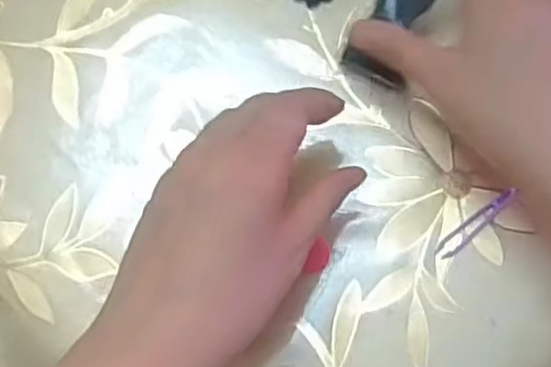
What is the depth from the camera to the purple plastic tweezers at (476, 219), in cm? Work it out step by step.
Edge pixels: (437, 257), (513, 191)
Actual size across the view ≈ 5.7 cm
Size in pixels = √((513 − 437)² + (257 − 191)²) = 101 px
Focal length ≈ 690 px
Depth = focal length × actual size / size in pixels = 690 × 5.7 / 101 = 38.9 cm
